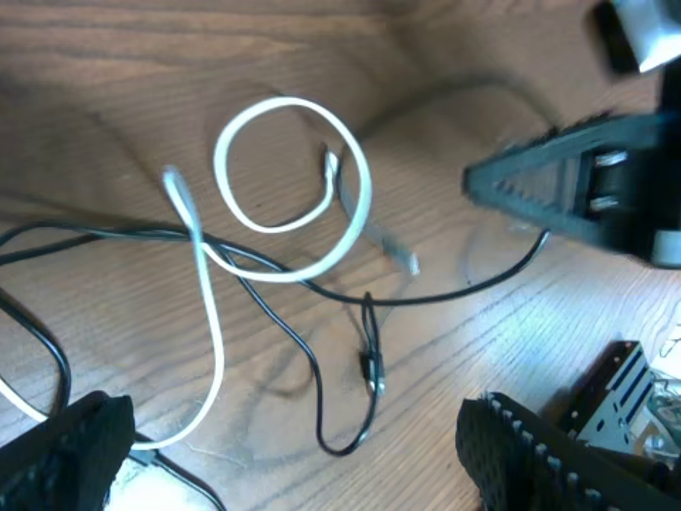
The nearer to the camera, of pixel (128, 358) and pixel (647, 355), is pixel (128, 358).
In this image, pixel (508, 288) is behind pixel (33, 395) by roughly twenty-four centimetres.
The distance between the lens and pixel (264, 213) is twenty-nine centimetres.
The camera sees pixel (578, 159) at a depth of twenty-three centimetres.
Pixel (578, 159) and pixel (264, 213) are seventeen centimetres apart.
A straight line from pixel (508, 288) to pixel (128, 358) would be thirty-four centimetres long.
